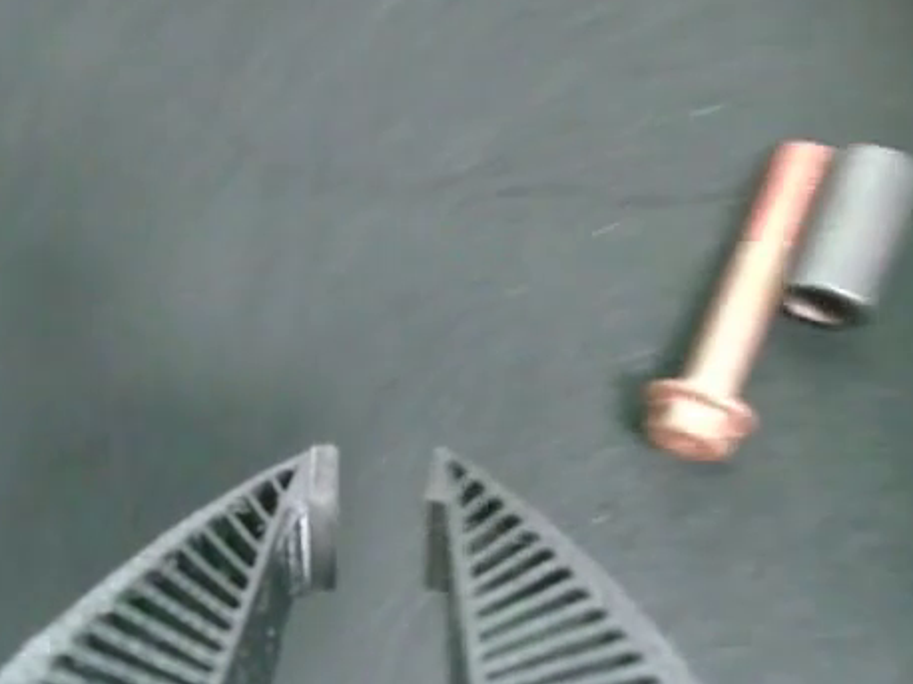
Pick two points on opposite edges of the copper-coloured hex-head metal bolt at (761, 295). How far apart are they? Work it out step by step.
True size ≈ 6.0 cm
Opposite edges: (676, 453), (813, 201)
Size in pixels = √((813 - 676)² + (453 - 201)²) = 287 px
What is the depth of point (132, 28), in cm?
25.2
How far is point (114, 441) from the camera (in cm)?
20.9
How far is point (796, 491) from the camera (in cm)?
17.6
